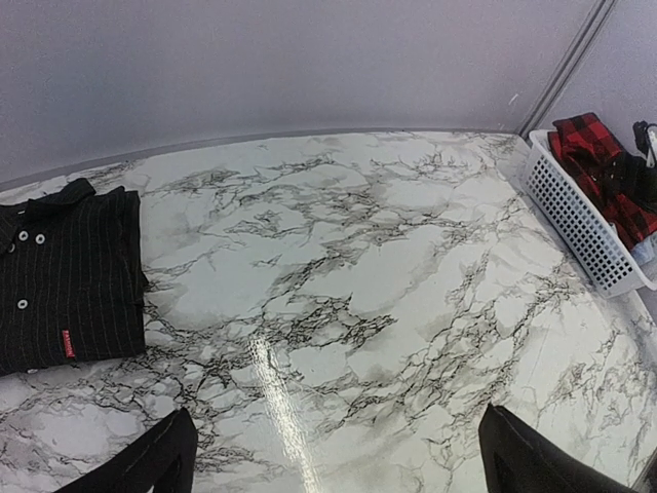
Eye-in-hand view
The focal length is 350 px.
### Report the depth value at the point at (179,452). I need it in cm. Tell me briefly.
From where the picture was taken, the point at (179,452) is about 8.1 centimetres away.

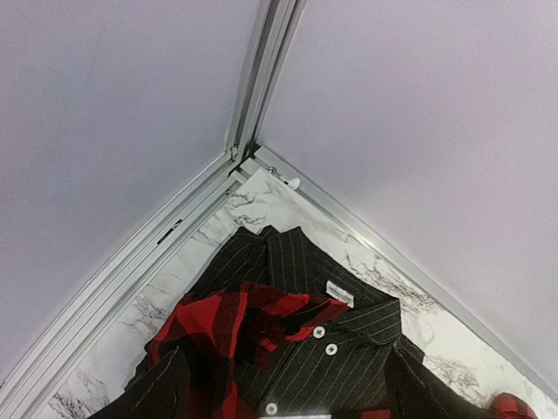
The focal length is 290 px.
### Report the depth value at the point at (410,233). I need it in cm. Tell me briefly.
From where the picture was taken, the point at (410,233) is about 35.4 centimetres away.

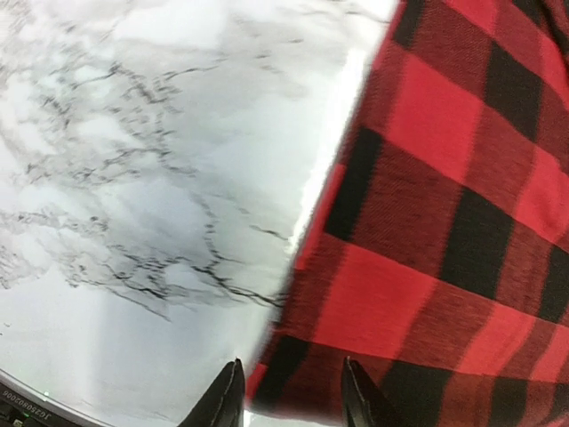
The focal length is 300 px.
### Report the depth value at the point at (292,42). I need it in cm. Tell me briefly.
From where the picture was taken, the point at (292,42) is about 9.8 centimetres away.

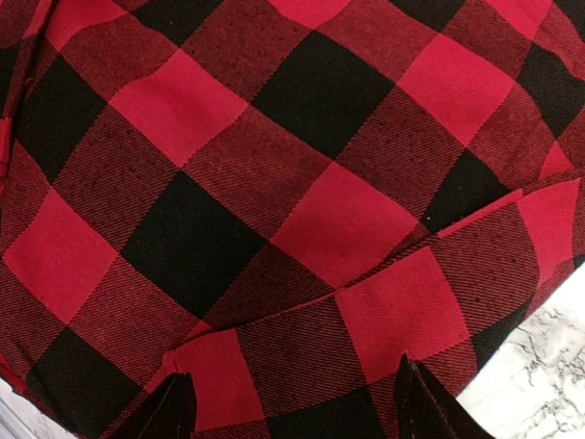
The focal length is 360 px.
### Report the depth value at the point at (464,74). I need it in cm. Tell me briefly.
From where the picture was taken, the point at (464,74) is about 13.0 centimetres away.

